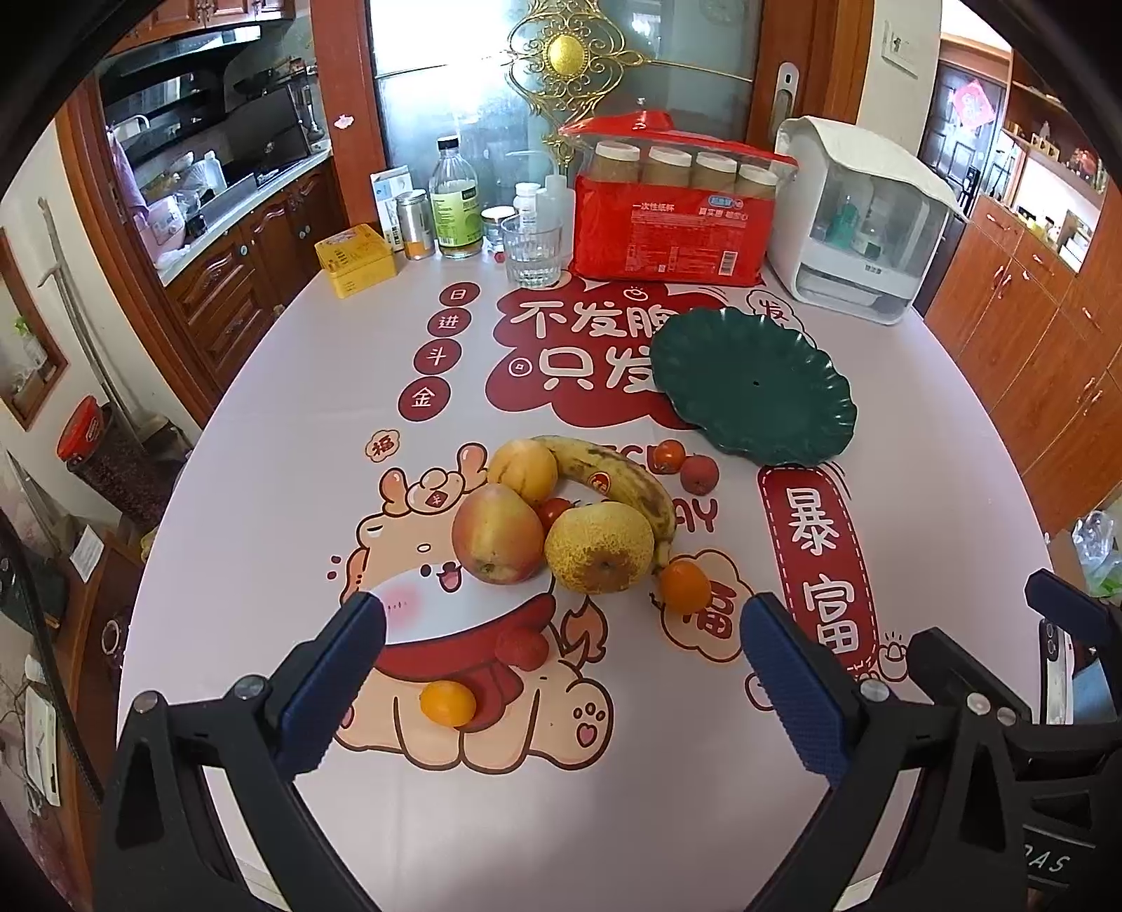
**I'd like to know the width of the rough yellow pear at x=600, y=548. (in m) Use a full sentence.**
Width-wise, the rough yellow pear at x=600, y=548 comes in at 0.070 meters.

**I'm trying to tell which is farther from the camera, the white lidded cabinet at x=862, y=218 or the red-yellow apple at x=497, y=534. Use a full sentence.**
Given the white lidded cabinet at x=862, y=218 and the red-yellow apple at x=497, y=534, the farther one from the lens is the white lidded cabinet.

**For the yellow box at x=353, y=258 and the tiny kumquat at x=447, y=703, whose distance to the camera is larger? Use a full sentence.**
Of the yellow box at x=353, y=258 and the tiny kumquat at x=447, y=703, the one sitting further away is the yellow box.

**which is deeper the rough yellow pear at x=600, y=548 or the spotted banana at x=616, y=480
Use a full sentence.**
Depth comparison of the rough yellow pear at x=600, y=548 and the spotted banana at x=616, y=480: the farther is the spotted banana.

